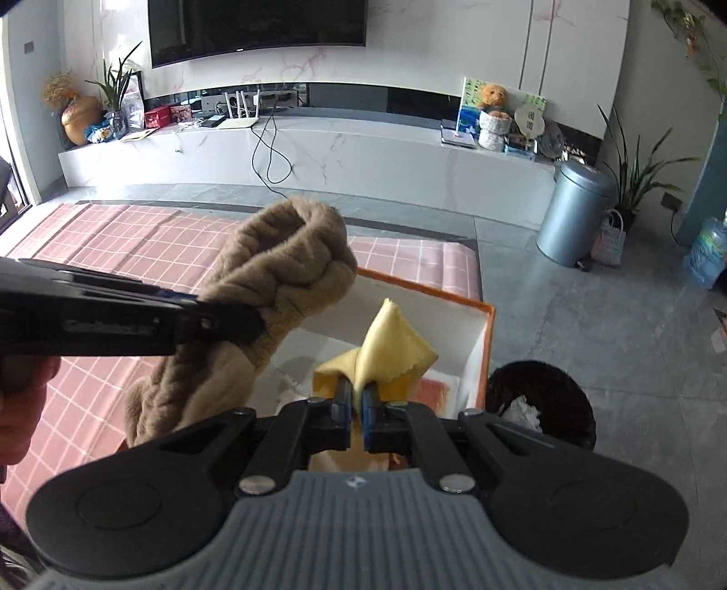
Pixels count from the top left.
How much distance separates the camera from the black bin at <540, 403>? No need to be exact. approximately 61cm
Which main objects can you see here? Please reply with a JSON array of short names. ["television", "white router", "teddy bear", "potted plants", "pedal bin", "black-lined bin", "box", "yellow cloth", "brown fluffy fabric", "table", "gripper"]
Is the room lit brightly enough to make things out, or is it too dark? Bright enough to see clearly
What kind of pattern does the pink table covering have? A grid of pale lines
